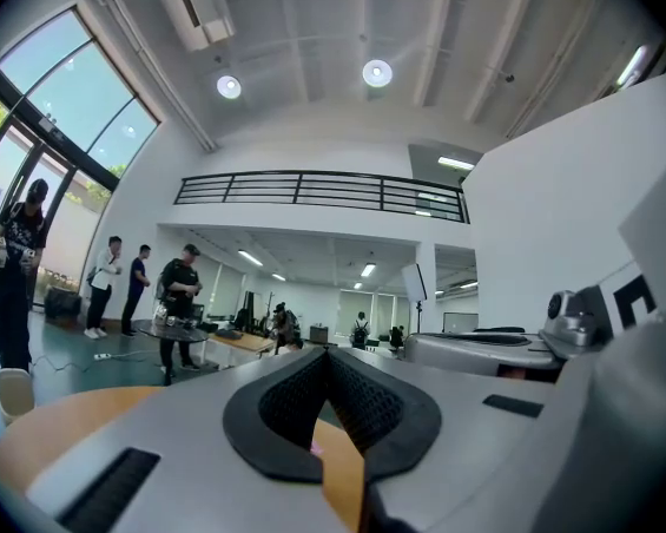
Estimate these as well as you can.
pixel (302, 147) depth estimate (m): 3.35
measured depth of pixel (368, 226) (m): 2.54
farther object (pixel (334, 122) | pixel (468, 203)): pixel (334, 122)
range to pixel (321, 289) (m): 6.93
